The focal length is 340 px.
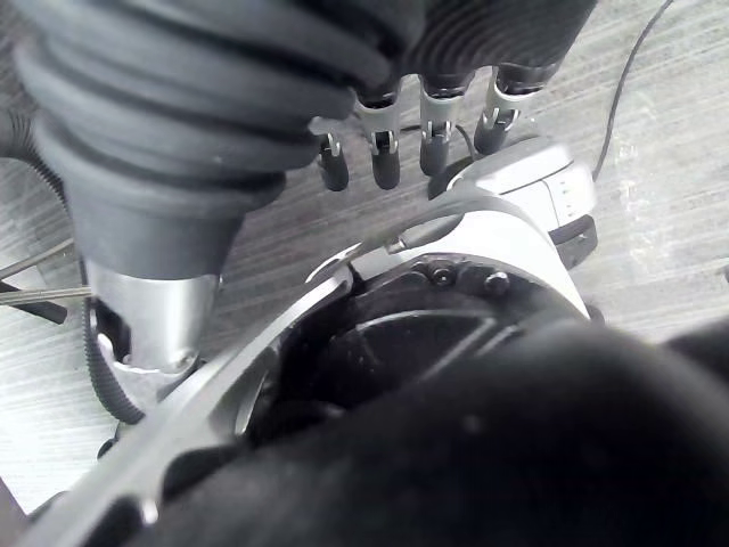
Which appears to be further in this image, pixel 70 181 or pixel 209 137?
pixel 70 181

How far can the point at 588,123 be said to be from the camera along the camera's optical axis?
21.70 inches

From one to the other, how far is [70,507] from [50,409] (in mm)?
1555

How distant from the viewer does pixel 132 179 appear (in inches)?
3.44

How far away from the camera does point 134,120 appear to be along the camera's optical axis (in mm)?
76

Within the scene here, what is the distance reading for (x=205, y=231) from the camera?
0.337 ft

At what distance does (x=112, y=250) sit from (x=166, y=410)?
0.06m

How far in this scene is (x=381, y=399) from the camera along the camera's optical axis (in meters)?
0.10

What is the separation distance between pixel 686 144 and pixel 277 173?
714mm

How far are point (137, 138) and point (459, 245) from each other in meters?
0.11

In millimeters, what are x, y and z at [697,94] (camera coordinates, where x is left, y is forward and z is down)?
(-514, 506, -292)

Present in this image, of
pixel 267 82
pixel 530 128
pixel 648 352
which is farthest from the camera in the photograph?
pixel 530 128

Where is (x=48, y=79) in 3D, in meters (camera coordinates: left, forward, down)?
(0.069, 0.075, -0.046)

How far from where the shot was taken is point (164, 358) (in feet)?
0.49

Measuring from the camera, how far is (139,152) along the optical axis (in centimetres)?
8.2

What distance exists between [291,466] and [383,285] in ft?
0.25

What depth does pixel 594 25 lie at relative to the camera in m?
0.52

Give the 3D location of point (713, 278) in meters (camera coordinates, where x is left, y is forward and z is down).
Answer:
(-0.587, 0.560, -0.014)

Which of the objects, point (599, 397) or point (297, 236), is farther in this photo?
point (297, 236)

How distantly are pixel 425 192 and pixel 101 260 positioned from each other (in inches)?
23.33

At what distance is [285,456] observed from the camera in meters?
0.07

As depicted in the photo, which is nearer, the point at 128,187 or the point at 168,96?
the point at 168,96

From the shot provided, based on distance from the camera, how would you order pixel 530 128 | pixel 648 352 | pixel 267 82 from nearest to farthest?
pixel 267 82 < pixel 648 352 < pixel 530 128
